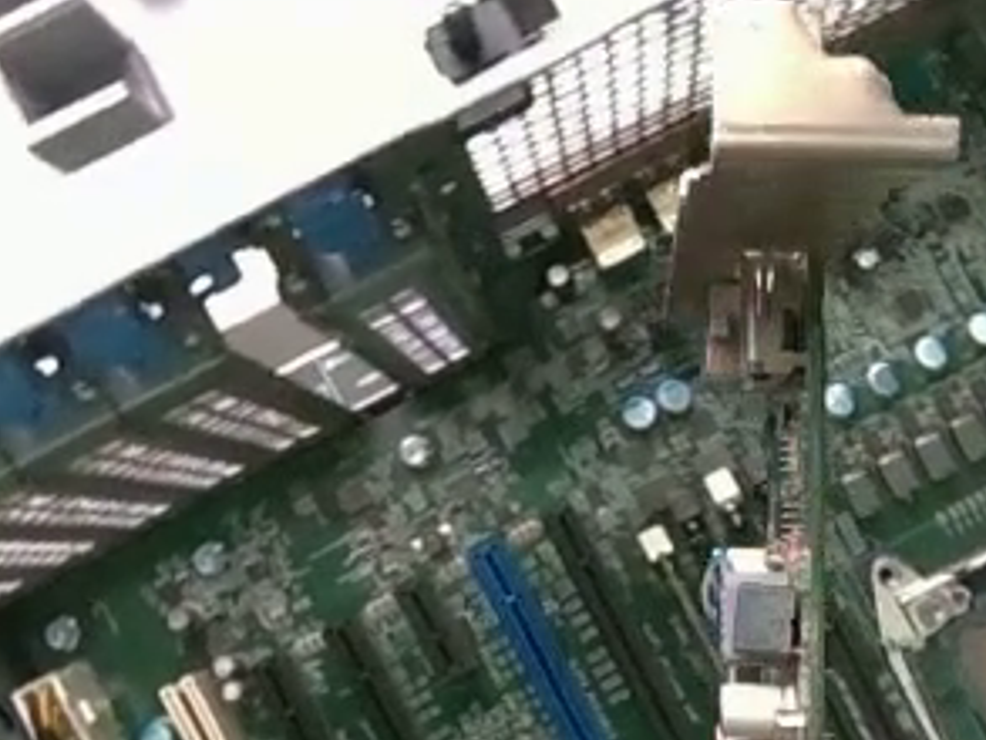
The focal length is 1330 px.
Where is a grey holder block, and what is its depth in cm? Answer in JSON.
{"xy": [79, 75], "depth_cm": 33.0}
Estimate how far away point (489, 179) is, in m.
0.272
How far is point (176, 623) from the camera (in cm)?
32.5
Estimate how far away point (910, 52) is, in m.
0.329
